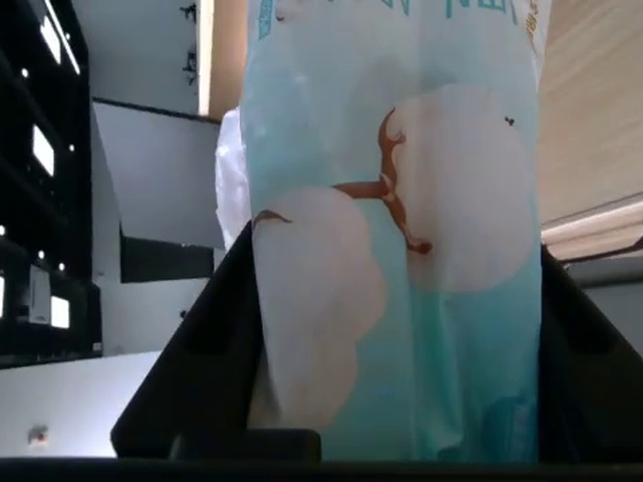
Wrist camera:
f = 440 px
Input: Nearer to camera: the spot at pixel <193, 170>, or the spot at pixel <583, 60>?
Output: It looks like the spot at pixel <583, 60> is nearer.
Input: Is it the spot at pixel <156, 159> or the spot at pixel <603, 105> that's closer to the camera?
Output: The spot at pixel <603, 105> is nearer the lens.
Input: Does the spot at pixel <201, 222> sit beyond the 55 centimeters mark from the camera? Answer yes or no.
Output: Yes
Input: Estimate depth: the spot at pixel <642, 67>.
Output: The camera is 19.6 centimeters from the spot at pixel <642, 67>.
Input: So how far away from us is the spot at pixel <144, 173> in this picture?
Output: I'd estimate 111.0 centimeters.
